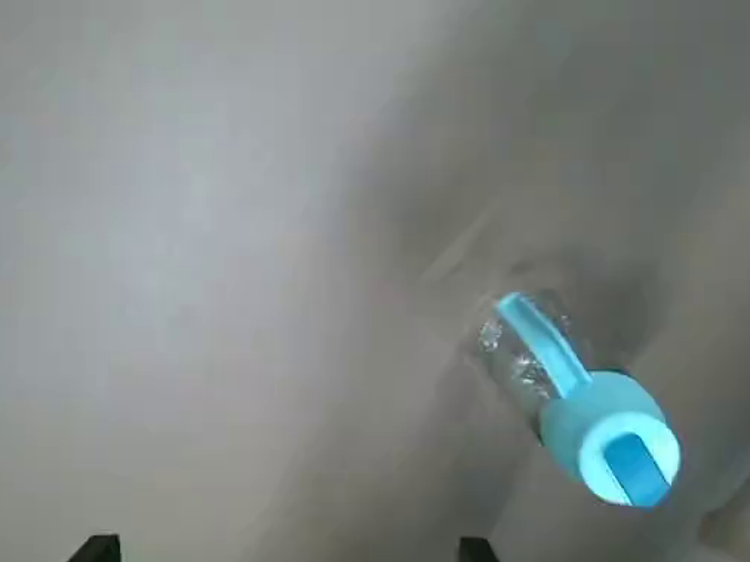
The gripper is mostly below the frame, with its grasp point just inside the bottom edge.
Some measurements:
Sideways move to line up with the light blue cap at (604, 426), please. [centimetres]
15.9 centimetres to the right
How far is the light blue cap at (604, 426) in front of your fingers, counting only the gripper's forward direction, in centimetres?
about 16.1 centimetres
